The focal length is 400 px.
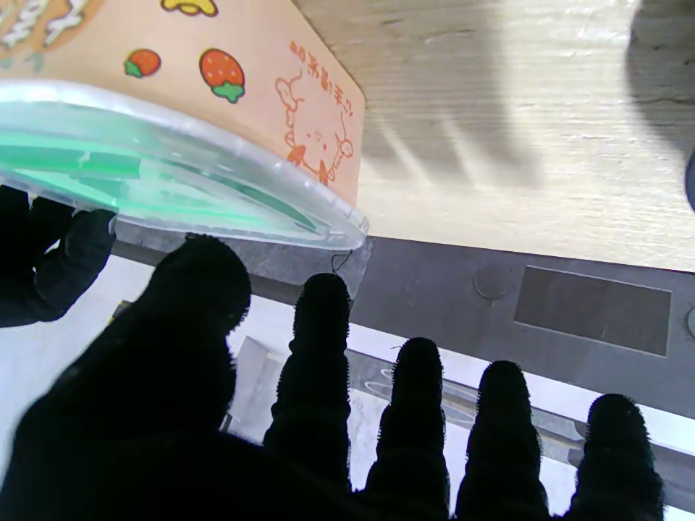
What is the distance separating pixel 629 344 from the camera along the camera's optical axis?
32.8 cm

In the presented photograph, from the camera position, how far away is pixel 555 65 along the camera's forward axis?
11.9 centimetres

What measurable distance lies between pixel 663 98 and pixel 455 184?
0.118 metres

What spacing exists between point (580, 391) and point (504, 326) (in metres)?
0.083

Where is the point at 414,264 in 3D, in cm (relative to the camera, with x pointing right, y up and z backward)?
(7.2, -0.4, -41.7)

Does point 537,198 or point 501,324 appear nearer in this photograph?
point 537,198

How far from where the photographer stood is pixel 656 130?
0.449 feet

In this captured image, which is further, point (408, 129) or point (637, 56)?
point (408, 129)

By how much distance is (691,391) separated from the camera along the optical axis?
0.303 meters

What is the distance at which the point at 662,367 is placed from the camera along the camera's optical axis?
0.314m

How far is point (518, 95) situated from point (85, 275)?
23.1cm

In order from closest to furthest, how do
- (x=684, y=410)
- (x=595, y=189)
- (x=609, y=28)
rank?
(x=609, y=28), (x=595, y=189), (x=684, y=410)

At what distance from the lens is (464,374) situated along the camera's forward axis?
37.2 centimetres

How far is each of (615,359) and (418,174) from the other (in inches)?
10.06

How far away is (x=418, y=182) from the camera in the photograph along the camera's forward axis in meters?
0.238

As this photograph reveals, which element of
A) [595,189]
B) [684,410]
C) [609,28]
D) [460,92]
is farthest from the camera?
[684,410]

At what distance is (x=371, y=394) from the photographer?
414 millimetres

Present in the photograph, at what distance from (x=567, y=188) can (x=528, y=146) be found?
0.048 metres

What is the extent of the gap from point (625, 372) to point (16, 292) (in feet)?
1.415

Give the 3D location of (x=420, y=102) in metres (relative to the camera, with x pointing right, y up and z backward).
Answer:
(0.029, 0.063, -0.156)

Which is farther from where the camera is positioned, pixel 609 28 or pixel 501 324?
pixel 501 324

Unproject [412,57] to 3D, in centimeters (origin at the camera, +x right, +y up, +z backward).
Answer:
(2.2, 6.8, -13.1)

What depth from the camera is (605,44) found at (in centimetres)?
10.7
